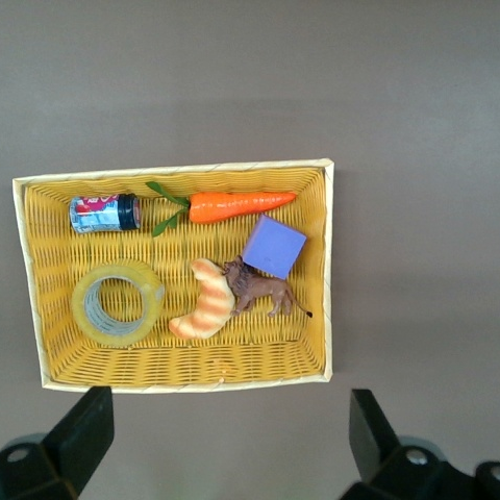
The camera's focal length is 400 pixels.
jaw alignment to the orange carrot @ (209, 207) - left by 2 inches, up by 3 inches
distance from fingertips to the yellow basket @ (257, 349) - 17 inches
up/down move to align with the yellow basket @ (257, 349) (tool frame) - down by 5 inches
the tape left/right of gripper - left
